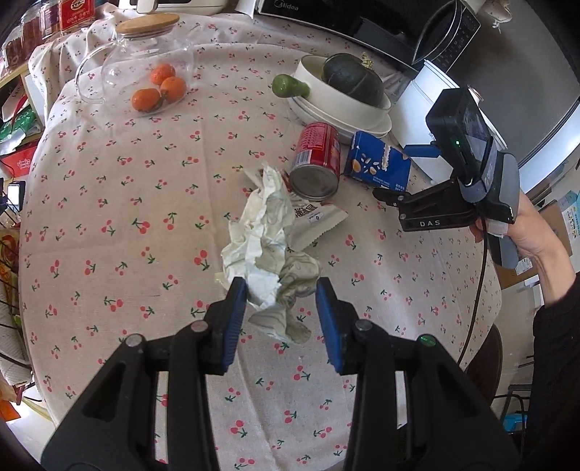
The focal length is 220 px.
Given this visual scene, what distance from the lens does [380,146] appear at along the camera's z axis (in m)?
0.249

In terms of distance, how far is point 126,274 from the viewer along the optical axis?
0.152m

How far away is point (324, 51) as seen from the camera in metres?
0.324

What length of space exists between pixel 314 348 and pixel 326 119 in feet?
0.836

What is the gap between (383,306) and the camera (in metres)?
0.209

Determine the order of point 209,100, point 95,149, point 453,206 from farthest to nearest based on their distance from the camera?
1. point 209,100
2. point 95,149
3. point 453,206

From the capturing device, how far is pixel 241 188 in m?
0.220

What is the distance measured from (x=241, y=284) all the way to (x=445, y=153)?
0.580ft

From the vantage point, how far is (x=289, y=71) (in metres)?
0.355

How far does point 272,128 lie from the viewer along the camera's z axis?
273 millimetres

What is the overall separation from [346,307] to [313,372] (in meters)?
0.120

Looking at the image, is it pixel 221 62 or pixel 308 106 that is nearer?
pixel 308 106

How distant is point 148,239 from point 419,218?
0.813ft

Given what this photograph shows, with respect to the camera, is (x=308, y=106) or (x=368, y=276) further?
(x=308, y=106)

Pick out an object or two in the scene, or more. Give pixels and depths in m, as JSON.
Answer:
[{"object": "paper wad", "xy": [266, 250], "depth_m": 0.122}, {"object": "cloth", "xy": [109, 181], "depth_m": 0.177}]

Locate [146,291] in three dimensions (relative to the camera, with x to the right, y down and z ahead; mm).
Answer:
(-108, 51, 153)

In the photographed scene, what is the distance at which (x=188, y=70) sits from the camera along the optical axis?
0.913 ft

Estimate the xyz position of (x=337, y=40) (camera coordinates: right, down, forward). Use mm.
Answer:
(110, -364, 307)
